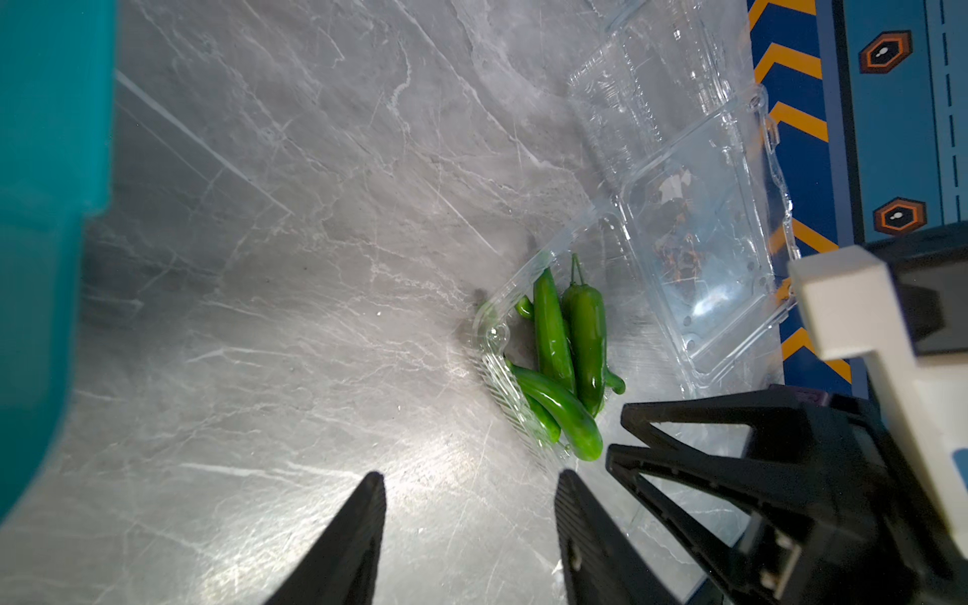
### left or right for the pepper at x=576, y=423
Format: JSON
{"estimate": "right"}

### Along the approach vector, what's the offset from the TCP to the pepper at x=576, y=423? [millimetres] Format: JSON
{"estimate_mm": 93}

